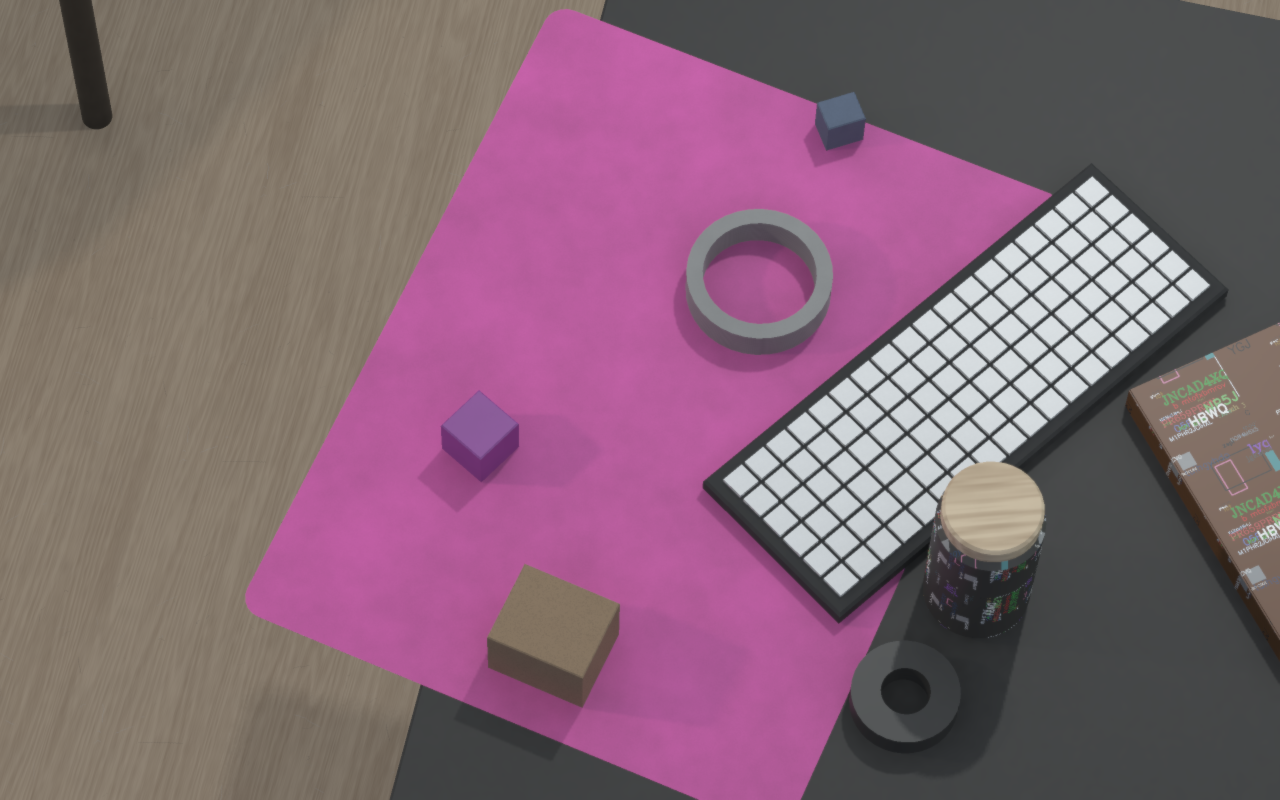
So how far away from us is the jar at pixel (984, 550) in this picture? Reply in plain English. I'd estimate 9.0 ft.
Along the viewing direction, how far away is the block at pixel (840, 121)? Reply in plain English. Close to 9.8 ft.
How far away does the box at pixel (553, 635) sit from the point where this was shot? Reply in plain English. The depth is 9.2 ft.
